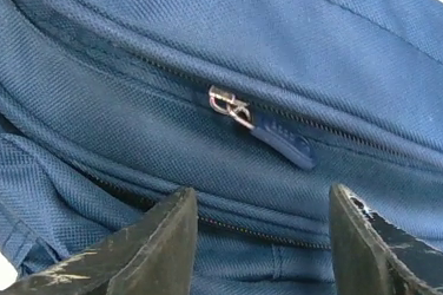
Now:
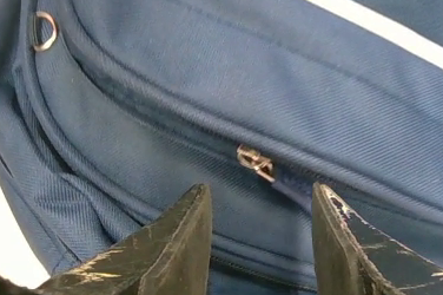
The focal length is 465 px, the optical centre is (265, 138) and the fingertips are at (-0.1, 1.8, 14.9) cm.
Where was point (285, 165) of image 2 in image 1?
[265, 106]
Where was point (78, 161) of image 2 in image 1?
[22, 116]
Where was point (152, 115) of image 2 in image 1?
[106, 59]
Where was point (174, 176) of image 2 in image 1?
[137, 129]
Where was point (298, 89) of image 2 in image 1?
[276, 19]
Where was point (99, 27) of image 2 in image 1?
out of view
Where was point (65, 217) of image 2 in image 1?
[12, 184]
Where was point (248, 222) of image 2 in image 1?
[223, 173]
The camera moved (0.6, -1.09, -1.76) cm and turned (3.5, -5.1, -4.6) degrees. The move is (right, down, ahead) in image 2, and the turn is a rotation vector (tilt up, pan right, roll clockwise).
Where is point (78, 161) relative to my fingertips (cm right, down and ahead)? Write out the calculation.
Same point in image 1: (22, 116)
Lens distortion: small
Corrected for the turn = (22, 116) rotated by (-3.5, 5.1, 4.6) degrees = (74, 128)
Shift in y = 128 - 161 = -33 px
Pixels from centre = 128 - 138 = -10 px
Depth = (focal length · move down - pixels from centre · move ahead) / shift = (465 · (-1.09) - (-10) · (-1.76)) / (-33) = (-506.85 - 17.6) / (-33) = -524.45 / (-33) = 15.9 cm
Right of the camera = (x - centre x) · depth / focal length = (78 - 265) · 15.9 / 465 = -6.4 cm
Down from the camera = (y - centre y) · depth / focal length = (161 - 138) · 15.9 / 465 = 0.8 cm
Offset = (right, down, depth) - fingertips = (-6.4, 0.8, 15.9) - (-0.1, 1.8, 14.9) = (-6.3, -1.0, 1.0) cm
Is that point where the fingertips would close? no
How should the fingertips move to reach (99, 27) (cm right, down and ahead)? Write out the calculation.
Same point in image 1: out of view, so can't triangulate
Depth ≈ 14.3 cm
Right of the camera = (x - centre x) · depth / focal length = (99 - 265) · 14.3 / 465 = -5.1 cm
Down from the camera = (y - centre y) · depth / focal length = (27 - 138) · 14.3 / 465 = -3.4 cm
Offset = (right, down, depth) - fingertips = (-5.1, -3.4, 14.3) - (-0.1, 1.8, 14.9) = (-5.0, -5.2, -0.6) cm
Is that point where the fingertips would close? no
